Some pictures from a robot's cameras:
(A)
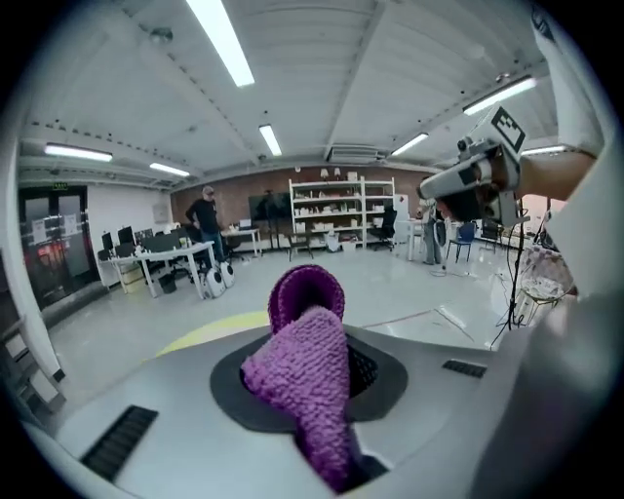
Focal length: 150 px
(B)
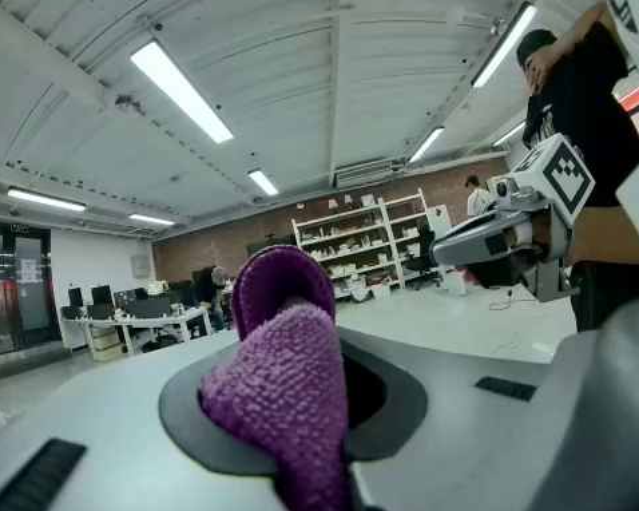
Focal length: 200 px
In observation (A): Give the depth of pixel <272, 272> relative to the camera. Around 2.62 metres.
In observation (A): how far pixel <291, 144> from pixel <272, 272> Roughly 2.91 metres.
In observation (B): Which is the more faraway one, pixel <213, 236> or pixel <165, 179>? I think pixel <213, 236>.
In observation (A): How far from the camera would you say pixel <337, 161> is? About 3.64 metres from the camera.
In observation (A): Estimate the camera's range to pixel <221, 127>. 1.70 metres, roughly.
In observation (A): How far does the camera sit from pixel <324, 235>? About 3.83 metres.
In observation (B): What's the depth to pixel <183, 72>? Pixel <183, 72> sits about 0.71 metres away.
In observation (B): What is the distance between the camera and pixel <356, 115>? Looks like 2.24 metres.
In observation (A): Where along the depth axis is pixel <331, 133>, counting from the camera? About 2.42 metres from the camera.
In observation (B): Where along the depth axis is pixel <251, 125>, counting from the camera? It's 1.87 metres away.
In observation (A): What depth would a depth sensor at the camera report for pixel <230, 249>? The depth is 3.29 metres.
